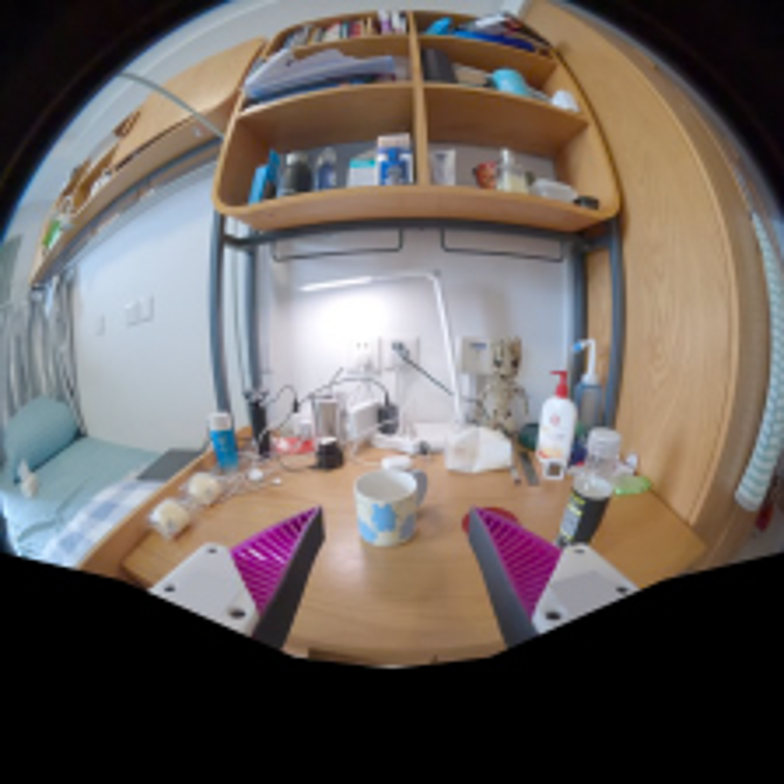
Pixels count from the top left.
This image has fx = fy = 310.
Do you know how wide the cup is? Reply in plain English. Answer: A gripper closing on the cup needs an opening of about 7.6 centimetres.
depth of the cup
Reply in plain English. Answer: From the viewpoint of this photo, the cup is 35.6 centimetres away.
